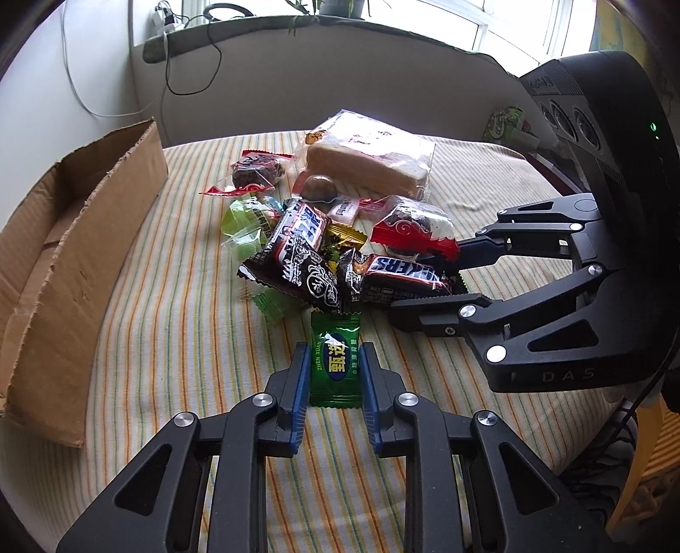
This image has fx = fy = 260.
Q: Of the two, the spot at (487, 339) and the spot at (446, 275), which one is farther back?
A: the spot at (446, 275)
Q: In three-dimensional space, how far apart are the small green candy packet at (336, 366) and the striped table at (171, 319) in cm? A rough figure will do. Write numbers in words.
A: ten centimetres
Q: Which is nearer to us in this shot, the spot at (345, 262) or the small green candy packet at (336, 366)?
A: the small green candy packet at (336, 366)
